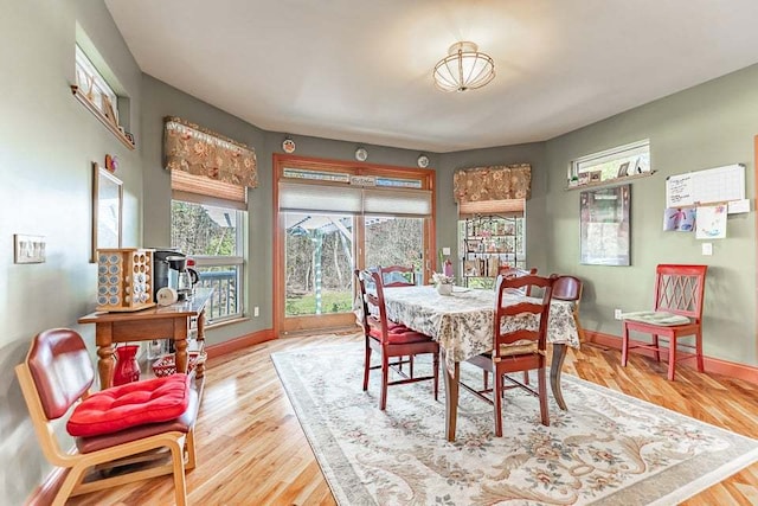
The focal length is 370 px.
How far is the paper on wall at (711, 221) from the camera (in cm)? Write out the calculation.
Endpoints: (711, 204), (711, 239)
Actual size ≈ 31.9 cm
Apparent size = 239 - 204 = 35 px
Depth = focal length × actual size / apparent size = 370 × 31.9 / 35 = 337.2 cm
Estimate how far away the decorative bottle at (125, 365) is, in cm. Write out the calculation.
Endpoints: (126, 344), (126, 383)
Actual size ≈ 24.3 cm
Apparent size = 383 - 344 = 39 px
Depth = focal length × actual size / apparent size = 370 × 24.3 / 39 = 230.5 cm
